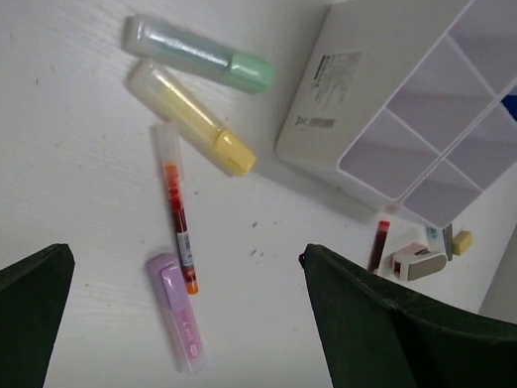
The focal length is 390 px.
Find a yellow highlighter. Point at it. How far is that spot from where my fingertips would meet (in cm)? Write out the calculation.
Where the fingertips would meet: at (187, 252), depth ≈ 14.9 cm
Yellow highlighter: at (153, 84), depth ≈ 25.9 cm
Ahead = object depth - fingertip depth = 25.9 - 14.9 = 11.0 cm
Right of the fingertips ≈ -2.8 cm
Down from the fingertips ≈ -10.0 cm
Distance = √(ahead² + right² + down²) = √(11.0² + (-2.8)² + (-10.0)²) = 15.1 cm
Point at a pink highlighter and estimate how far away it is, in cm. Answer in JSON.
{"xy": [163, 268], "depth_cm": 29.8}
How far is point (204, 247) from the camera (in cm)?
32.5
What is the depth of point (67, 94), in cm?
24.1
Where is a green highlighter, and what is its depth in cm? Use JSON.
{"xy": [170, 45], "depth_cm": 25.4}
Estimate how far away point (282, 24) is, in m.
0.311
